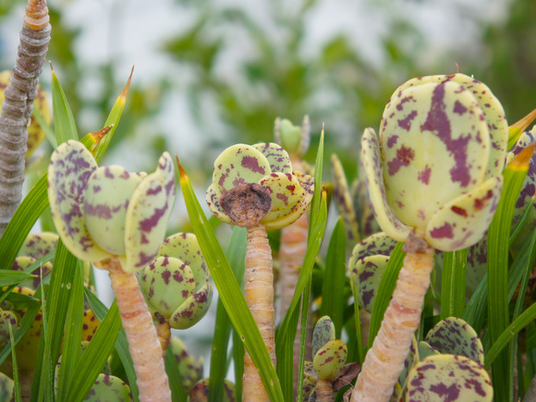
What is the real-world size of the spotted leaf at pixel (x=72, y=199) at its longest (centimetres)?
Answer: ~6.3 centimeters.
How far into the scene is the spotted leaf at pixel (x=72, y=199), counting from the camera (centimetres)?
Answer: ~47.1 centimeters.
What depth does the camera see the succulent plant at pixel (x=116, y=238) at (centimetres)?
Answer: ~46.4 centimeters.
